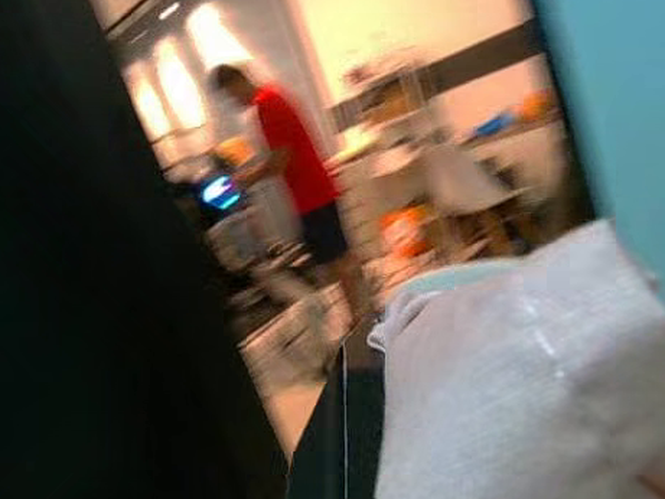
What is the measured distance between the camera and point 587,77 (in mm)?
460

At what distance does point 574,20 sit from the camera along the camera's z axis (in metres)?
0.454

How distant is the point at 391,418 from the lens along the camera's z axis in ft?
0.223

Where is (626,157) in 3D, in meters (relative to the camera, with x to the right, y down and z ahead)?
(0.234, -0.073, 0.463)

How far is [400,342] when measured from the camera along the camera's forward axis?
71 mm

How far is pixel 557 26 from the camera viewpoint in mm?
464

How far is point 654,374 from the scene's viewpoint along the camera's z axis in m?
0.059

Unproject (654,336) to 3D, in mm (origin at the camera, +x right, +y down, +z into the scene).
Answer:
(32, 9, 58)

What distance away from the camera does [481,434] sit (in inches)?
2.42

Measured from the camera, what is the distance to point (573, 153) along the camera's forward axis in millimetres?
489

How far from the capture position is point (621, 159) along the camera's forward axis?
46.6 centimetres

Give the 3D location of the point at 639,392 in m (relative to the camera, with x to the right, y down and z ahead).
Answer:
(0.031, 0.015, 0.059)
